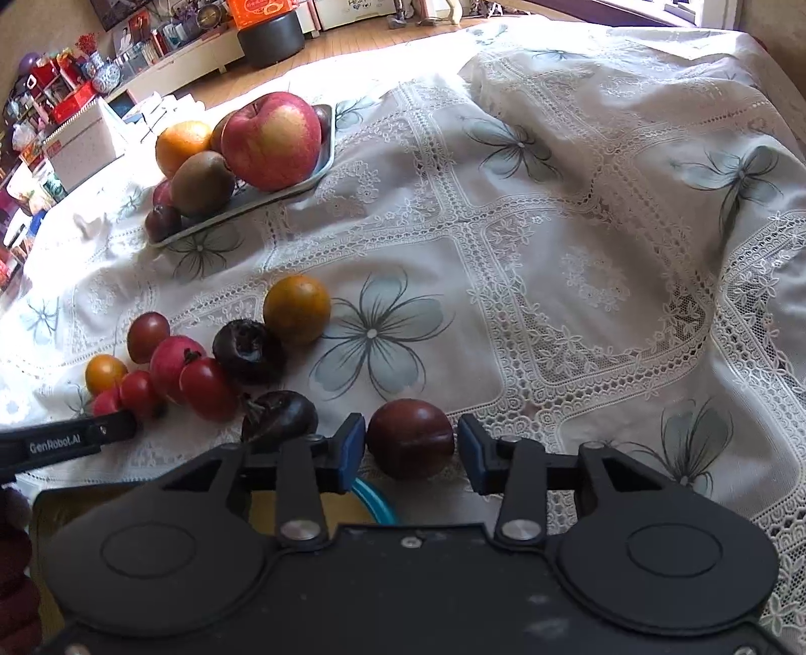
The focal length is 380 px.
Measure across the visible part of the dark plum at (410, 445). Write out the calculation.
Real size ~ 3.0 cm
Edges: (407, 398), (413, 480)
Size in the image = sqrt((413 - 407)**2 + (480 - 398)**2) = 82 px
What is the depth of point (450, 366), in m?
0.179
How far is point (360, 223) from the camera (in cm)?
23.6
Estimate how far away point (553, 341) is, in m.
0.178
